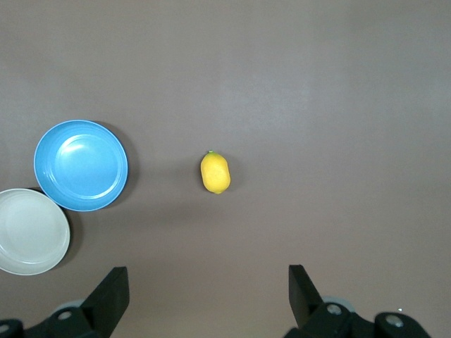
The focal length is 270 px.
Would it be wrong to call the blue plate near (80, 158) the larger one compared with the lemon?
no
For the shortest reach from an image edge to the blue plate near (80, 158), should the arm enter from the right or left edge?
left
